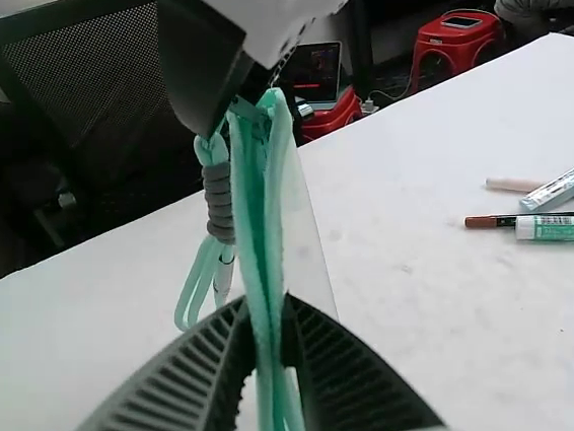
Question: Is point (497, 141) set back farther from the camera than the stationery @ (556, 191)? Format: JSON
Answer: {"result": true}

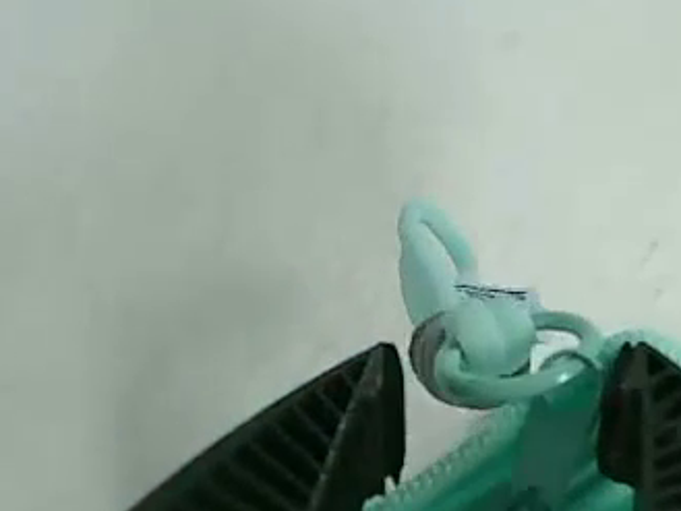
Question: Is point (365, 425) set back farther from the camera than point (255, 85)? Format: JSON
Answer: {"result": false}

